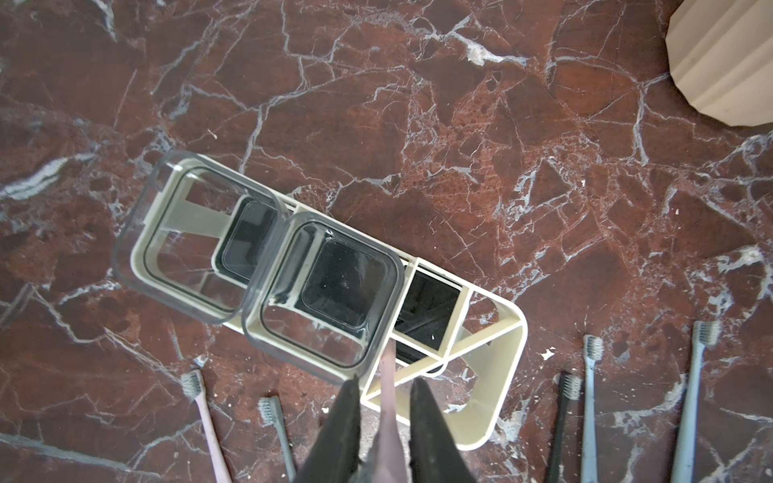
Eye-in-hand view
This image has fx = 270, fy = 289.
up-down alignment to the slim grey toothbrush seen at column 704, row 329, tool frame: down: 10.5 cm
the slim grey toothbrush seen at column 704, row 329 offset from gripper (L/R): right: 31.4 cm
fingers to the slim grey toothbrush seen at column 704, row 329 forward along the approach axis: 13.7 cm
